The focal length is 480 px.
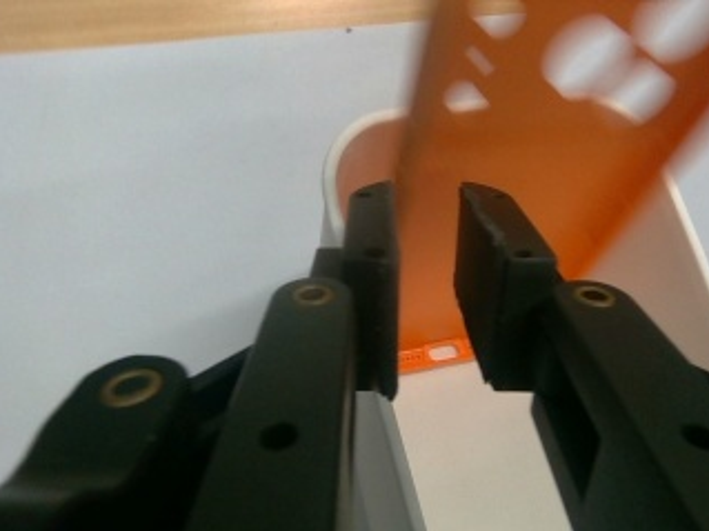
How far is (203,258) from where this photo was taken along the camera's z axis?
0.648 ft

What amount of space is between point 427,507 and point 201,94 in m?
0.197

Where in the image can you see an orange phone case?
[543, 167]

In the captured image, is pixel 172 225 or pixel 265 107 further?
pixel 265 107

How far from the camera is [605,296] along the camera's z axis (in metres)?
0.076

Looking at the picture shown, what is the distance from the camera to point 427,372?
0.637 feet

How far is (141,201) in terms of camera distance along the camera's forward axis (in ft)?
0.661

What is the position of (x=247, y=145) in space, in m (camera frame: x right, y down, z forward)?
(-0.046, -0.053, 0.216)

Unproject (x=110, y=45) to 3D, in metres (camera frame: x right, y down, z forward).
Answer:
(-0.118, -0.107, 0.244)

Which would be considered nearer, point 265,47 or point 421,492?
point 421,492

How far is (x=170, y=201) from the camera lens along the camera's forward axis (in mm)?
203

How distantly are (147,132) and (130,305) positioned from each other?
0.075 meters

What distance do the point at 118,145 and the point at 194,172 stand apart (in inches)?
1.26

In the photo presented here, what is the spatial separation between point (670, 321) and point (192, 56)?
0.219 metres

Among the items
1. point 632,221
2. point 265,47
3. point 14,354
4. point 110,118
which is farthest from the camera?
point 265,47

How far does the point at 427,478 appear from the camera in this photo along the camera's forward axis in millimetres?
182

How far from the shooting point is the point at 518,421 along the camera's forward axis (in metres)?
0.193

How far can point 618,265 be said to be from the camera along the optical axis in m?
0.146
